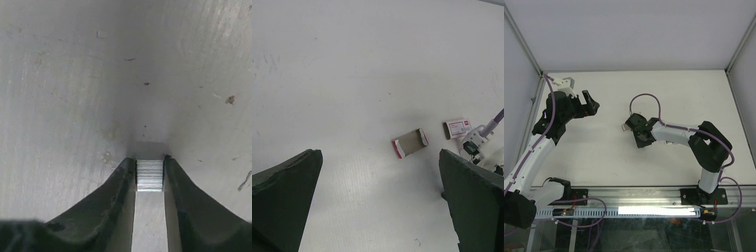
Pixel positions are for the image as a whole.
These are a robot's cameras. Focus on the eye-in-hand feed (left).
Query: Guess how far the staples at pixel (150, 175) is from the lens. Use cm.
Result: 15.2 cm.
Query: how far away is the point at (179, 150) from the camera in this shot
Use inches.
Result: 5.8 in.
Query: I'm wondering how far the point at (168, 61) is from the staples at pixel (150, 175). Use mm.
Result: 55 mm.
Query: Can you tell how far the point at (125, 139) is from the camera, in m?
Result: 0.145 m.
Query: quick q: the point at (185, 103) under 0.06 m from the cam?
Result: No.
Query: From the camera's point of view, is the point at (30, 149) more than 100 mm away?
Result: Yes.
